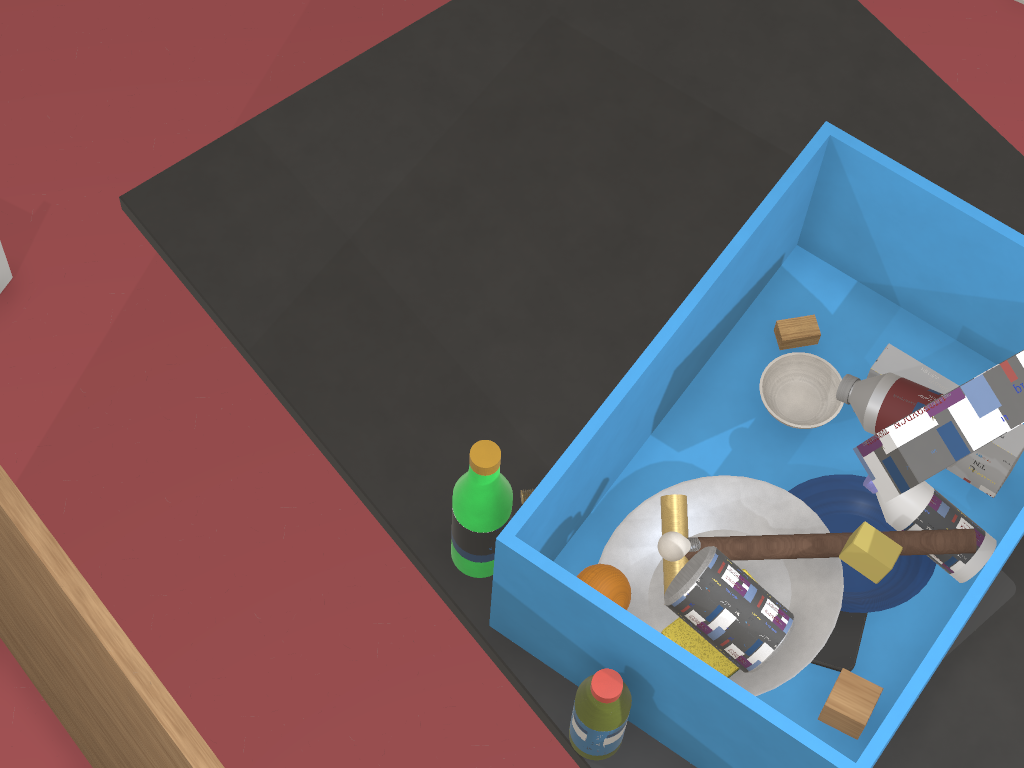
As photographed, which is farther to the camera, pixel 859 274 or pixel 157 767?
pixel 859 274

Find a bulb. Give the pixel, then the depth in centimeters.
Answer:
(676, 546), 202.8 centimeters

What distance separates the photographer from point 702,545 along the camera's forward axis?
206.5 centimetres

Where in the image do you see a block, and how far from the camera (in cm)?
[870, 552], 201.5 cm

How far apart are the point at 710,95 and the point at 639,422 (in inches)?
20.02

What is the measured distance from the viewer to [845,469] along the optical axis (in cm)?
221.5

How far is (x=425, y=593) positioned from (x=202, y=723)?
0.35m

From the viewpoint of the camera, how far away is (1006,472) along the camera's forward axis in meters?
2.15

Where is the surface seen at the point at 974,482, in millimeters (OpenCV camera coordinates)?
(498, 106, 2205)

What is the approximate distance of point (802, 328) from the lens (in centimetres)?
227.2

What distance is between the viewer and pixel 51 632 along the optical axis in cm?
203.8

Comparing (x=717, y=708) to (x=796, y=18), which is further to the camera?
(x=796, y=18)

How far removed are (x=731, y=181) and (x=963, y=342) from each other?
32.9cm

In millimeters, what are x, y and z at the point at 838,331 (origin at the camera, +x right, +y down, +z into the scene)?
(366, -59, 2297)

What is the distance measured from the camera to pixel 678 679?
6.255ft

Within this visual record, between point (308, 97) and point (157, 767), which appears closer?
point (157, 767)

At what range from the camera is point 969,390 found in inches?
78.41

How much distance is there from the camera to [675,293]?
2316mm

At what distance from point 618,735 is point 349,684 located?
81.2 centimetres
